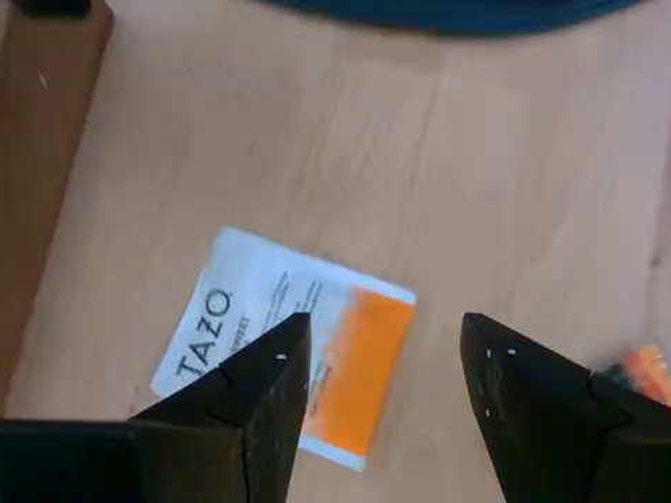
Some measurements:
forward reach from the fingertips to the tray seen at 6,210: 5.8 cm.
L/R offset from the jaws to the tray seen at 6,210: Left by 12.6 cm.
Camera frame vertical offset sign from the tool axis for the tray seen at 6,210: Up.
